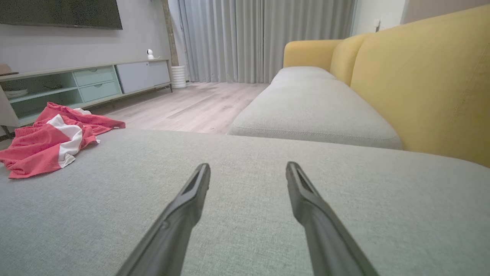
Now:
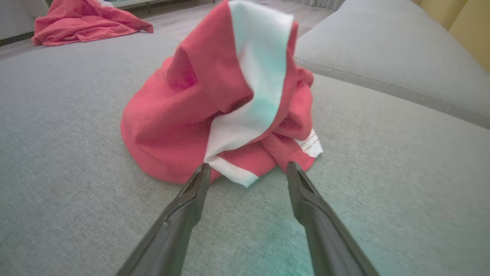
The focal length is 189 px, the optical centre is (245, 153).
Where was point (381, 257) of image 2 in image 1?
[284, 227]
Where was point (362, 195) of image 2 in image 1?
[273, 199]
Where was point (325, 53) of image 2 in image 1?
[258, 120]
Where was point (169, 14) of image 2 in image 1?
[133, 106]
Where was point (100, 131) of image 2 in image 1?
[102, 201]
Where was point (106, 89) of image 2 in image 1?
[100, 174]
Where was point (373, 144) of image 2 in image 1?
[281, 172]
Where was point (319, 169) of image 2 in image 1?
[248, 191]
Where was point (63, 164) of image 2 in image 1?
[78, 226]
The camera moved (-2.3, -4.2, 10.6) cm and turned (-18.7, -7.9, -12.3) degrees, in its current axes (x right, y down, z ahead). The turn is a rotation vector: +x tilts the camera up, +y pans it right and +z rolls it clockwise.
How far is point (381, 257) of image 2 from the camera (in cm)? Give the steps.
In image 1: (284, 227)
Lens distortion: small
With the camera's turn undone = (284, 227) rotated by (18.7, 7.9, 12.3) degrees = (298, 172)
Parallax in y = 172 − 257 = -85 px
Pixels from centre = 172 − 153 = 19 px
Depth = (focal length × move down − pixels from centre × move ahead) ÷ parallax = (189 × (-4.2) − 19 × 10.6) ÷ (-85) = (-793.8 − 201.4) ÷ (-85) = -995.2 ÷ (-85) = 11.7 cm
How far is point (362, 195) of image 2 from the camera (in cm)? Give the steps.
In image 1: (273, 199)
Lens distortion: small
With the camera's turn undone = (273, 199) rotated by (18.7, 7.9, 12.3) degrees = (295, 145)
Parallax in x = 295 − 362 = -67 px
Pixels from centre = 295 − 245 = 50 px
Depth = (focal length × move right − pixels from centre × move ahead) ÷ parallax = (189 × (-2.3) − 50 × 10.6) ÷ (-67) = (-434.7 − 530) ÷ (-67) = -964.7 ÷ (-67) = 14.4 cm
